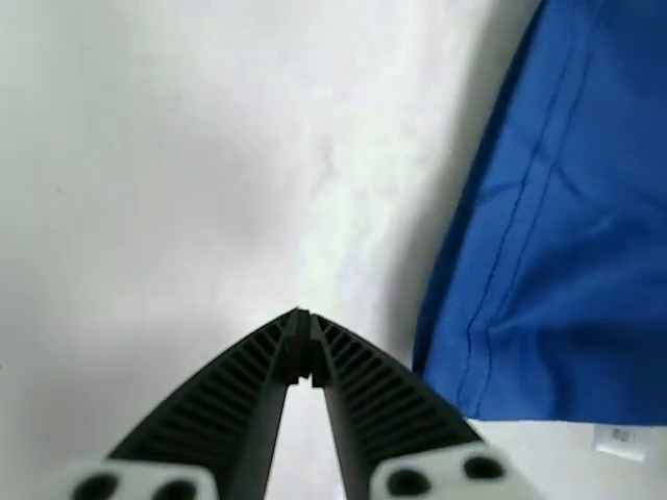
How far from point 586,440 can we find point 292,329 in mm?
120

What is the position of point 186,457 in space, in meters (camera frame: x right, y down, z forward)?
(-0.025, 0.035, 0.080)

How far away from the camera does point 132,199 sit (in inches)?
7.08

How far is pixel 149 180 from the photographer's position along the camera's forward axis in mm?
179

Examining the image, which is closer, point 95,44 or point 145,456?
point 145,456

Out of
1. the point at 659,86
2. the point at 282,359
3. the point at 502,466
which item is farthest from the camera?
the point at 659,86

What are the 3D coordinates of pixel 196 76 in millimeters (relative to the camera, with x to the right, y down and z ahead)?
(-50, -63, 172)

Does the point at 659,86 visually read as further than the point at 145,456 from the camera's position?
Yes

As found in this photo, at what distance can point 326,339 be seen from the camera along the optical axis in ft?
0.393

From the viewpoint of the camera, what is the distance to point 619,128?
0.155m

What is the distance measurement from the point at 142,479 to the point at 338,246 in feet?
0.367

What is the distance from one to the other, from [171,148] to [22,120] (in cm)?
6.0

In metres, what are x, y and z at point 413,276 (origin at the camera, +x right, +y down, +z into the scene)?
(0.029, 0.010, 0.170)

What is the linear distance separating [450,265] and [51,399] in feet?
0.557

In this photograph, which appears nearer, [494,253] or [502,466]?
[502,466]

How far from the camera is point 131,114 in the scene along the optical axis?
0.579 ft

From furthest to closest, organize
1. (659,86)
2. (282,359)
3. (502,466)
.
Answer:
(659,86)
(282,359)
(502,466)

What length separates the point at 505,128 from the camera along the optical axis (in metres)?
0.157

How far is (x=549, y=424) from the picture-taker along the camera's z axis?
169 mm

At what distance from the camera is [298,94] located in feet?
0.555

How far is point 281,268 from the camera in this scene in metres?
0.176

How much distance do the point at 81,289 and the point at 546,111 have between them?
0.182m

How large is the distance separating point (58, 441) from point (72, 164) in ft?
0.379
